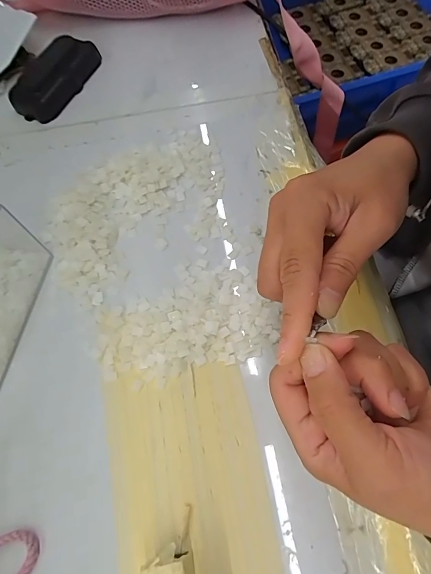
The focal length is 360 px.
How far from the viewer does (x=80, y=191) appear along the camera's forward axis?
1.132 feet

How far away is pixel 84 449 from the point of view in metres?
0.283

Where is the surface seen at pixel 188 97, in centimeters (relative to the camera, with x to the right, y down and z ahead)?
(-2.6, -20.0, 38.2)

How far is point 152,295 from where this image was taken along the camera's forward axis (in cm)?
30.6

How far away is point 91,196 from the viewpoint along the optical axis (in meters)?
0.341

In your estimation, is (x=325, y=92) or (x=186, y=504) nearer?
(x=186, y=504)

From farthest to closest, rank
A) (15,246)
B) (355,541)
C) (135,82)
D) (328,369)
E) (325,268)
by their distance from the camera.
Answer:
(135,82)
(15,246)
(355,541)
(325,268)
(328,369)

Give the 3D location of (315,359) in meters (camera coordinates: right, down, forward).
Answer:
(0.051, 0.036, 0.173)

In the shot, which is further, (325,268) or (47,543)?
(47,543)

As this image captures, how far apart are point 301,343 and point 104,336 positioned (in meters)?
0.178

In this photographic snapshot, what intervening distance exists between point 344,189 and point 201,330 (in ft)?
0.499

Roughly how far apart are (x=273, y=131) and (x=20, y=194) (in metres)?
0.249

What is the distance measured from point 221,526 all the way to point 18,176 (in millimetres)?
350

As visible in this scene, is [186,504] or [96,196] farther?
[96,196]

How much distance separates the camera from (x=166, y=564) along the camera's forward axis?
21.3cm

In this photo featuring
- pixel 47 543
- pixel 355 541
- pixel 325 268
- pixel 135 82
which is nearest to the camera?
pixel 325 268

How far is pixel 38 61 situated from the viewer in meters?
0.387

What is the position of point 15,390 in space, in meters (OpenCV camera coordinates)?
(-0.149, 0.078, 0.290)

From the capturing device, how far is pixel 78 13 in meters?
0.431

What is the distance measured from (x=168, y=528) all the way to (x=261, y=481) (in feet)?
0.219

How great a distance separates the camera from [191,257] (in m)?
0.314

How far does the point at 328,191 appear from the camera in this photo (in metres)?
0.192

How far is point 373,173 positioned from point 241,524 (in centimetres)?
24.3
